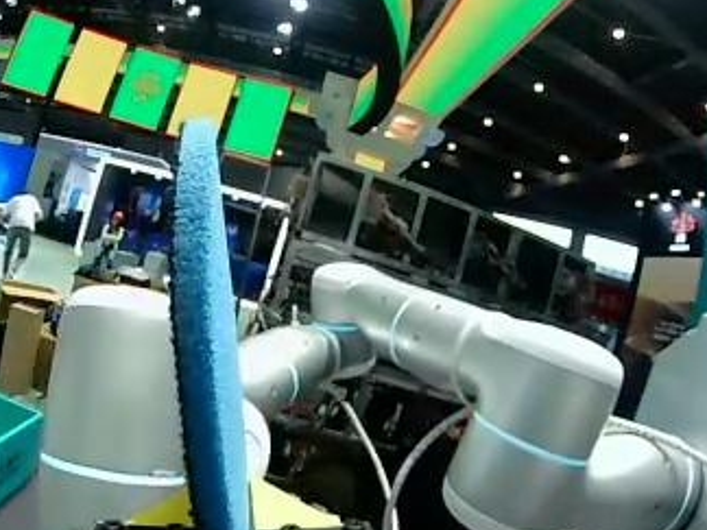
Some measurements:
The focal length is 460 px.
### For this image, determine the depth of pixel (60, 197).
The camera is 612 cm from pixel (60, 197).

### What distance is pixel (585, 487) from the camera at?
33 cm or so.

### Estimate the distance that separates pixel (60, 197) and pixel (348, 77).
Somewhere around 505 cm.

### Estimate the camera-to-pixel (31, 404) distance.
Close to 222 cm.

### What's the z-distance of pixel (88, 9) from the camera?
Roughly 614 cm from the viewpoint.

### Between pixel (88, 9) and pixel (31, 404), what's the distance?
About 709 cm.

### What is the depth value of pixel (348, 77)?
I'd say 729 cm.

